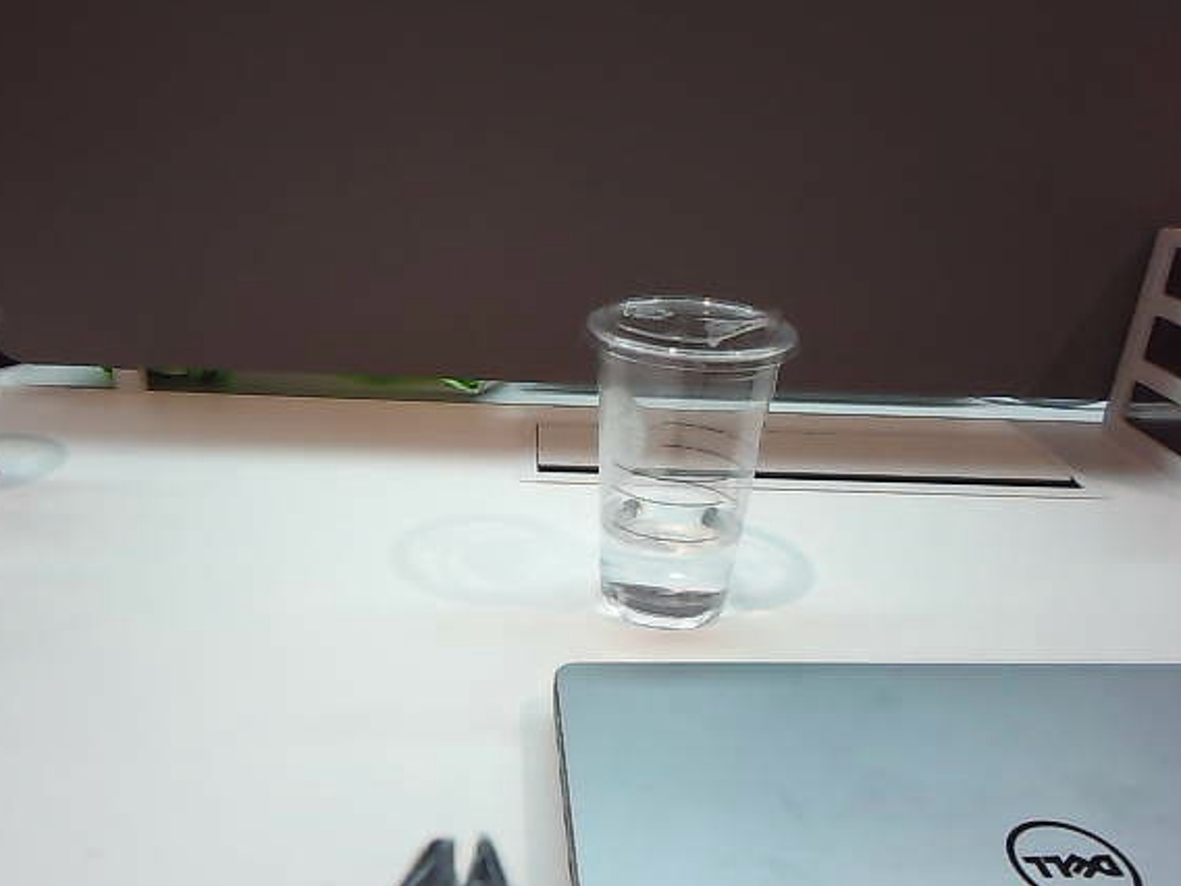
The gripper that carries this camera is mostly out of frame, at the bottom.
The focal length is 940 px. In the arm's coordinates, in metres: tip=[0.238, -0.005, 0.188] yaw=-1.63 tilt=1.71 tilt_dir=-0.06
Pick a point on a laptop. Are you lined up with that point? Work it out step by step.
Laptop: pixel (974, 828)
Where the gripper would land if it went straight down: below the picture
Gap right in the picture ~ 0.153 m
Gap up in the picture ~ 0.184 m
Picture right, in the arm's axes = (cos(yaw), sin(yaw)) = (cos(-1.63), sin(-1.63)) = (-0.059, -0.998)
Picture up, in the arm's axes = (-sin(yaw), cos(yaw)) = (0.998, -0.059)
Move = gap right * picture right + gap up * picture up = 0.153 * (-0.059, -0.998) + 0.184 * (0.998, -0.059) = (0.175, -0.164) m
Goal = tip + move = (0.238, -0.005) + (0.175, -0.164) = (0.413, -0.169) m
Distance to move = sqrt(0.175**2 + (-0.164)**2) = 0.240 m
Lined up (within 0.02 m)? 0.240 >= 0.02, so no
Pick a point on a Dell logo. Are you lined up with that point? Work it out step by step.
Dell logo: pixel (1065, 862)
Where the gripper would land if it went straight down: below the picture
Gap right in the picture ~ 0.178 m
Gap up in the picture ~ 0.171 m
Picture right, in the arm's axes = (cos(yaw), sin(yaw)) = (cos(-1.63), sin(-1.63)) = (-0.059, -0.998)
Picture up, in the arm's axes = (-sin(yaw), cos(yaw)) = (0.998, -0.059)
Move = gap right * picture right + gap up * picture up = 0.178 * (-0.059, -0.998) + 0.171 * (0.998, -0.059) = (0.160, -0.188) m
Goal = tip + move = (0.238, -0.005) + (0.160, -0.188) = (0.398, -0.193) m
Distance to move = sqrt(0.160**2 + (-0.188)**2) = 0.247 m
Lined up (within 0.02 m)? 0.247 >= 0.02, so no
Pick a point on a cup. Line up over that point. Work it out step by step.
Cup: pixel (691, 362)
Where the gripper would land if it went straight down: below the picture
Gap right in the picture ~ 0.065 m
Gap up in the picture ~ 0.312 m
Picture right, in the arm's axes = (cos(yaw), sin(yaw)) = (cos(-1.63), sin(-1.63)) = (-0.059, -0.998)
Picture up, in the arm's axes = (-sin(yaw), cos(yaw)) = (0.998, -0.059)
Move = gap right * picture right + gap up * picture up = 0.065 * (-0.059, -0.998) + 0.312 * (0.998, -0.059) = (0.308, -0.083) m
Goal = tip + move = (0.238, -0.005) + (0.308, -0.083) = (0.546, -0.088) m
Distance to move = sqrt(0.308**2 + (-0.083)**2) = 0.319 m
Already lined up (within 0.02 m)? 0.319 >= 0.02, so no
